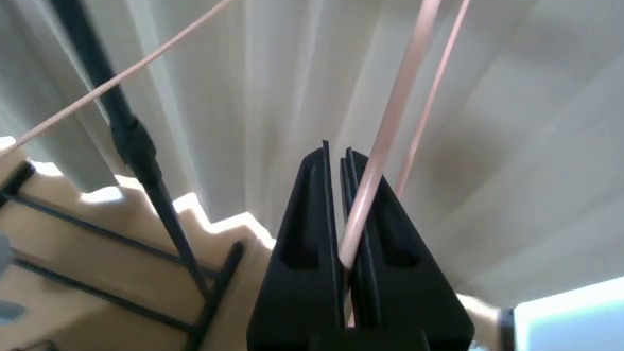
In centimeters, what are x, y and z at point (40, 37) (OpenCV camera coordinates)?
(-44.3, -22.5, 55.4)

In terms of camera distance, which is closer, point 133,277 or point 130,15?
point 130,15

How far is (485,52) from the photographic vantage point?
15.71 inches

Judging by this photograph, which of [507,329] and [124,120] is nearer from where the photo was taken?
[124,120]

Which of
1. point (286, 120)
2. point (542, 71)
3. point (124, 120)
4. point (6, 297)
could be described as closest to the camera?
point (124, 120)

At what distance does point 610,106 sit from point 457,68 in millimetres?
194

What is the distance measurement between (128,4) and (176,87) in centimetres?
15.1

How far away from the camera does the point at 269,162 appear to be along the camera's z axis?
73.5cm

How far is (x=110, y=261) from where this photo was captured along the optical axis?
97.6 centimetres

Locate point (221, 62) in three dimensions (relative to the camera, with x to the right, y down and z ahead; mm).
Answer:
(-135, -169, 511)

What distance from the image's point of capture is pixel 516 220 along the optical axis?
2.223ft

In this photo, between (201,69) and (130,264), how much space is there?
0.707 m

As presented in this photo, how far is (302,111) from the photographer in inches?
22.26

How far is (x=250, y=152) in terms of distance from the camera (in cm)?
71.7

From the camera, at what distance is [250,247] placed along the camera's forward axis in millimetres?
1060

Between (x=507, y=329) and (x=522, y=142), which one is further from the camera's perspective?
(x=507, y=329)

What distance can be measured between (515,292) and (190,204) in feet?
3.228

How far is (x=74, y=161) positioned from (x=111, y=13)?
0.571 meters

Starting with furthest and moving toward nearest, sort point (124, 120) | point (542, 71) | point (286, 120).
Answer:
1. point (286, 120)
2. point (542, 71)
3. point (124, 120)

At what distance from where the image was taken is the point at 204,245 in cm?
103.2

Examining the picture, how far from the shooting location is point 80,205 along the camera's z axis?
1029 millimetres

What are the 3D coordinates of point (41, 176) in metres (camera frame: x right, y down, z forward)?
(-0.837, 0.003, 1.053)

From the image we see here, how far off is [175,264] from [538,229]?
92.6cm
